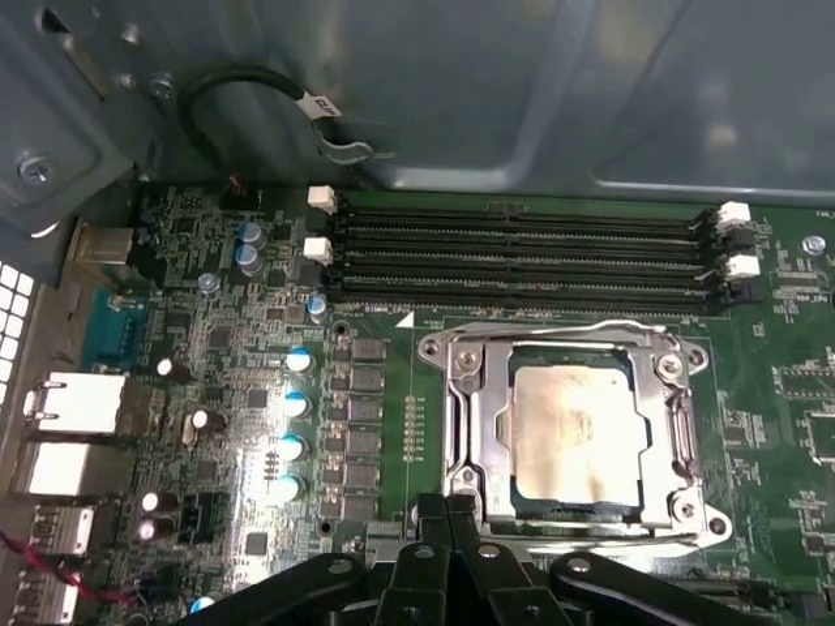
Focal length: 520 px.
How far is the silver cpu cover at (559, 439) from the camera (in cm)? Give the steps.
Actual span ~ 8.2 cm
Opposite edges: (444, 441), (695, 437)
Span in pixels = sqrt((695 - 444)**2 + (441 - 437)**2) = 251 px
Distance from the camera = focal length * actual span / span in pixels = 520 * 8.2 / 251 = 17.0 cm
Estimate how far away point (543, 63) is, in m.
0.143
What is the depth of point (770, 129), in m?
0.163
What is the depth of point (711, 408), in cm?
17.8
